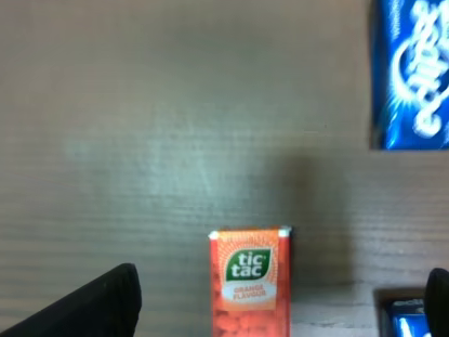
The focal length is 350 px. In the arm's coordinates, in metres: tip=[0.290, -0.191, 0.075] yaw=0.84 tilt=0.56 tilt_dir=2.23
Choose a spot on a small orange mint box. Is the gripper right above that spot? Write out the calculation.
Small orange mint box: at (250, 251)
Spot straight below the gripper: (267, 247)
Error right in the picture ≈ -0.009 m
Error up in the picture ≈ -0.002 m
Picture right, in the arm's axes = (cos(yaw), sin(yaw)) = (cos(0.84), sin(0.84)) = (0.667, 0.745)
Picture up, in the arm's axes = (-sin(yaw), cos(yaw)) = (-0.745, 0.667)
Move = error right · picture right + error up · picture up = -0.009 · (0.667, 0.745) + (-0.002) · (-0.745, 0.667) = (-0.005, -0.008) m
Goal = tip + move = (0.290, -0.191) + (-0.005, -0.008) = (0.285, -0.199) m
Length of the move = √((-0.005)² + (-0.008)²) = 0.009 m
Lined up (within 0.02 m)? 0.009 < 0.02, so yes
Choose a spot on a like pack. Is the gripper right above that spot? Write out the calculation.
Like pack: at (416, 25)
Spot straight below the gripper: (267, 247)
Error right in the picture ≈ 0.067 m
Error up in the picture ≈ 0.106 m
Picture right, in the arm's axes = (cos(yaw), sin(yaw)) = (cos(0.84), sin(0.84)) = (0.667, 0.745)
Picture up, in the arm's axes = (-sin(yaw), cos(yaw)) = (-0.745, 0.667)
Move = error right · picture right + error up · picture up = 0.067 · (0.667, 0.745) + 0.106 · (-0.745, 0.667) = (-0.034, 0.121) m
Goal = tip + move = (0.290, -0.191) + (-0.034, 0.121) = (0.256, -0.070) m
Length of the move = √((-0.034)² + 0.121²) = 0.126 m
Lined up (within 0.02 m)? 0.126 ≥ 0.02, so no
